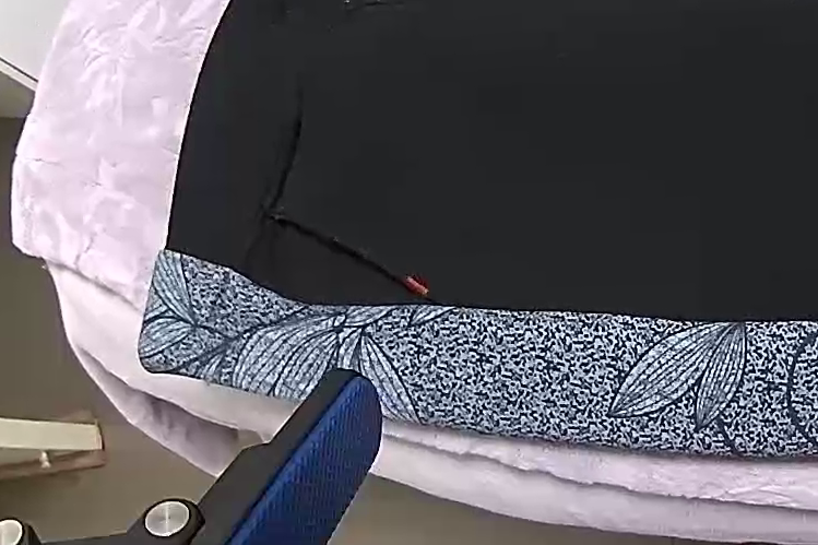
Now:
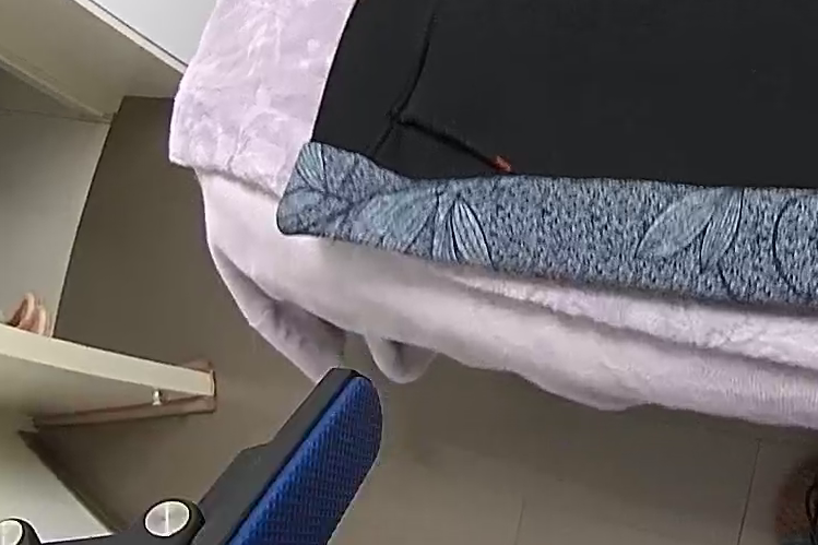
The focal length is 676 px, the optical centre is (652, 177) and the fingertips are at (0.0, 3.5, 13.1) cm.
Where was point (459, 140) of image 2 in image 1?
[353, 249]
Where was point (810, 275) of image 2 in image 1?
out of view
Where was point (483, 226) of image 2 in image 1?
[402, 375]
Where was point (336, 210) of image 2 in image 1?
[210, 347]
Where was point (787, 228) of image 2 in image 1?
[805, 373]
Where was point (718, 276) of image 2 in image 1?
[719, 433]
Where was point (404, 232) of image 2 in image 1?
[300, 380]
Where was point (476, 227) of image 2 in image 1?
[394, 377]
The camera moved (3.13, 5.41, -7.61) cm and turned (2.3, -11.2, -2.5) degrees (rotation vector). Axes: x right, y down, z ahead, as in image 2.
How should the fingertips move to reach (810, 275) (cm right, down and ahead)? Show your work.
In image 1: out of view, so can't triangulate
Depth by eye ≈ 26.7 cm
Right of the camera ≈ 6.4 cm
Down from the camera ≈ 4.0 cm
From the fingertips = (right, down, depth) - fingertips = (6.4, 4.0, 26.7) - (0.0, 3.5, 13.1) = (6.4, 0.5, 13.6) cm
If I closed now, would that point be between the fingertips? no
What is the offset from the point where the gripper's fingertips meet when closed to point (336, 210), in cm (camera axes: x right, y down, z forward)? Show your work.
In image 1: (210, 347)
Lens distortion: too large to triangulate
Depth by eye ≈ 32.6 cm
Right of the camera ≈ -16.5 cm
Down from the camera ≈ 1.7 cm
From the fingertips = (right, down, depth) - fingertips = (-16.5, 1.7, 32.6) - (0.0, 3.5, 13.1) = (-16.5, -1.8, 19.5) cm
If I closed now, would that point be between the fingertips? no
